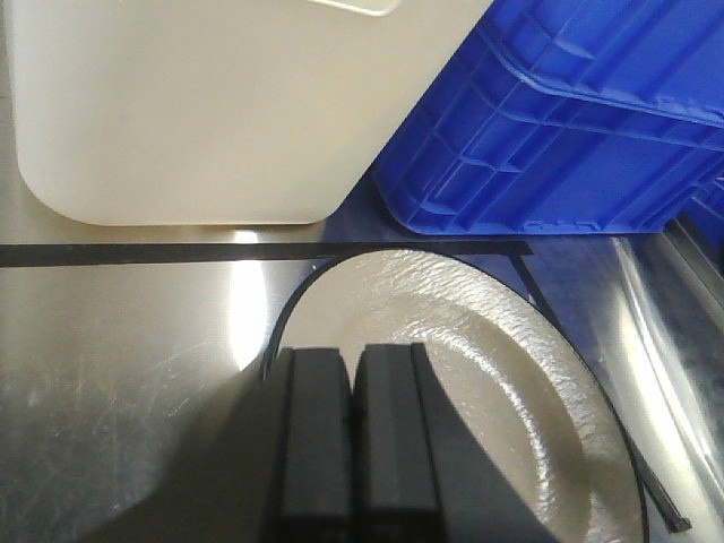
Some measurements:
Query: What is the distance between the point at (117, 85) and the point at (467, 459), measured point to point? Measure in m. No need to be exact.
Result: Straight line: 0.24m.
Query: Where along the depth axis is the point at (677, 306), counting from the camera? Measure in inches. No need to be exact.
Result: About 24in.
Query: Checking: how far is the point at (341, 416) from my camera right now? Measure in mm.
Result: The depth is 95mm.
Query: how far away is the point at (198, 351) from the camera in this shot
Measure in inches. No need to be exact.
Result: Close to 13in.
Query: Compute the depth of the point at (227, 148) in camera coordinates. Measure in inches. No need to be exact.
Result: I'd estimate 13in.
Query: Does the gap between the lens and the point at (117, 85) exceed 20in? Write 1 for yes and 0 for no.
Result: 0
